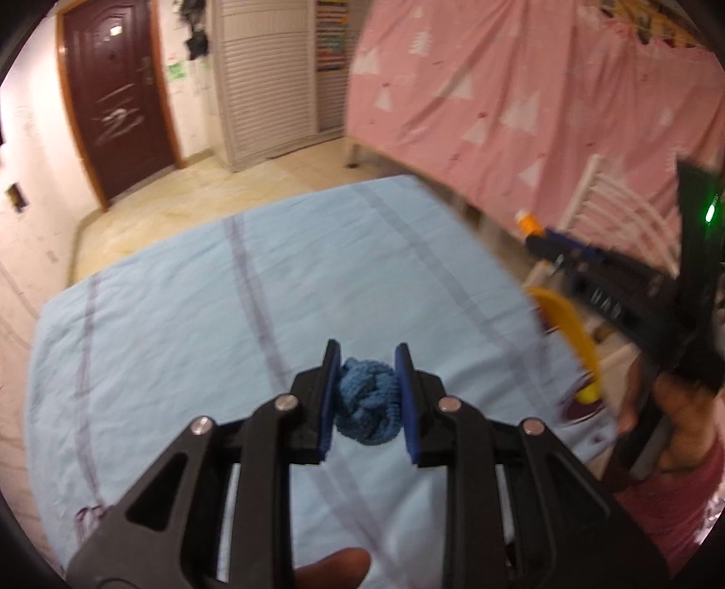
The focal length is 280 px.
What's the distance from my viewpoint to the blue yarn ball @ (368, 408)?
90 mm
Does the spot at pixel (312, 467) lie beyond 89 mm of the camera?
yes
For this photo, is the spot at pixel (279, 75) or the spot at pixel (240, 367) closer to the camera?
the spot at pixel (240, 367)
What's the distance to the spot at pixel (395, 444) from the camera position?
155 mm
